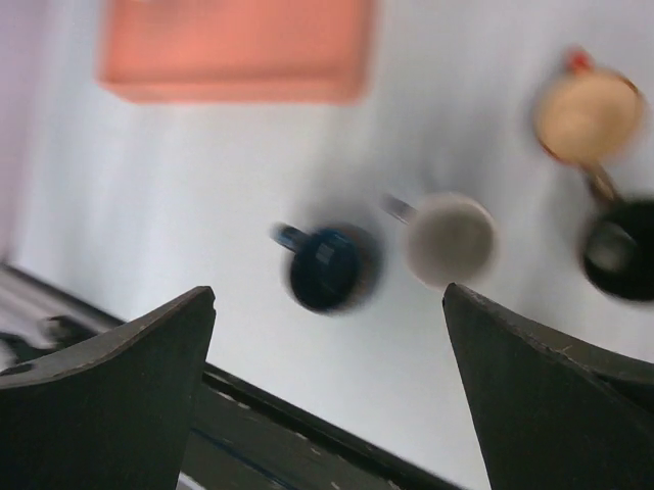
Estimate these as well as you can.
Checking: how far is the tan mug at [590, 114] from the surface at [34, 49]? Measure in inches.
Looks like 28.5 inches.
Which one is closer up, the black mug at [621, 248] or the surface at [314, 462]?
Going with the black mug at [621, 248].
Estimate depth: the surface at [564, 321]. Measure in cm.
It's about 32.2 centimetres away.
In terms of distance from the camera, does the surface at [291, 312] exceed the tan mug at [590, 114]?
yes
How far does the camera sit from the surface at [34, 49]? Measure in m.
Estimated at 0.598 metres.
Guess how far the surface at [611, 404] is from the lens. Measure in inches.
It's roughly 2.4 inches from the lens.
